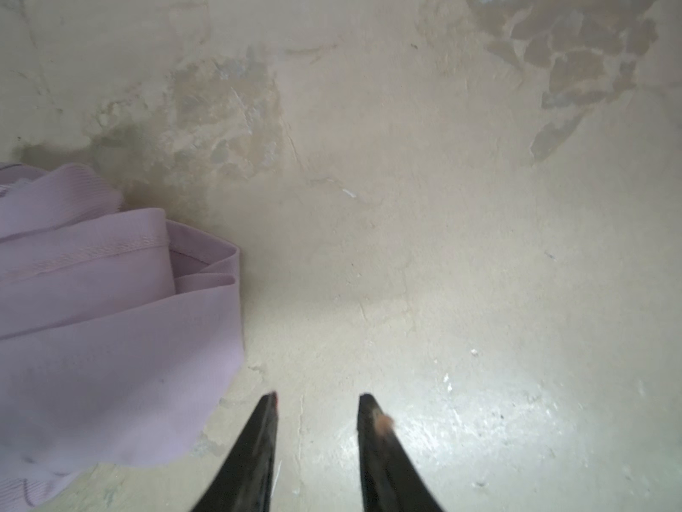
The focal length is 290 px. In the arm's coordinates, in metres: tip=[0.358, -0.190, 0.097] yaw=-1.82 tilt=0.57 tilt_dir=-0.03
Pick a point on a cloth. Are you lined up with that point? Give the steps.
Cloth: pixel (83, 312)
Where the gripper would land: (332, 348)
Gap right in the picture ≈ -0.108 m
Gap up in the picture ≈ 0.027 m
Picture right, in the arm's axes = (cos(yaw), sin(yaw)) = (cos(-1.82), sin(-1.82)) = (-0.247, -0.969)
Picture up, in the arm's axes = (-sin(yaw), cos(yaw)) = (0.969, -0.247)
Move = gap right · picture right + gap up · picture up = -0.108 · (-0.247, -0.969) + 0.027 · (0.969, -0.247) = (0.053, 0.098) m
New position = tip + move = (0.358, -0.190) + (0.053, 0.098) = (0.411, -0.092) m
Length of the move = √(0.053² + 0.098²) = 0.111 m
Lined up (within 0.02 m)? 0.111 ≥ 0.02, so no
